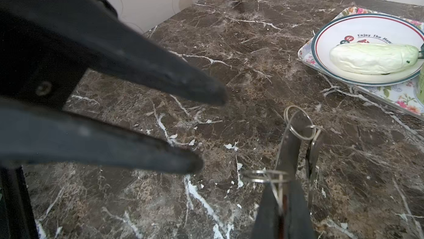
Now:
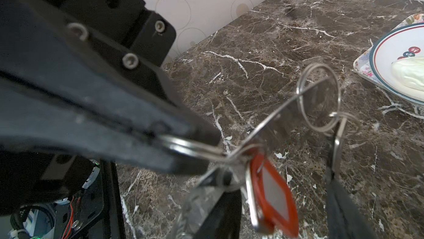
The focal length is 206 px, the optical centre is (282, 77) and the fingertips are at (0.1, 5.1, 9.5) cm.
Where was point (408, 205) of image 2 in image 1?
[345, 171]
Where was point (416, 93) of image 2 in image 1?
[350, 75]
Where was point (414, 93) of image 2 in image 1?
[349, 75]
